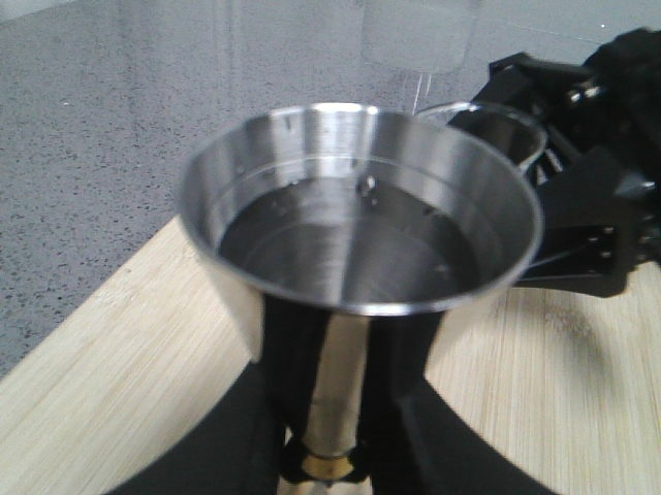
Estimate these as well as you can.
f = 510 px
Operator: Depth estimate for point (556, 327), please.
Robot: 21.9 cm
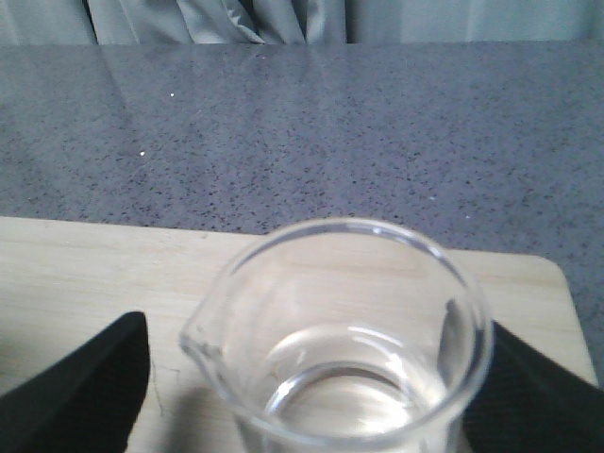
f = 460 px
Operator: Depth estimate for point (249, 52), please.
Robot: 46.0 cm
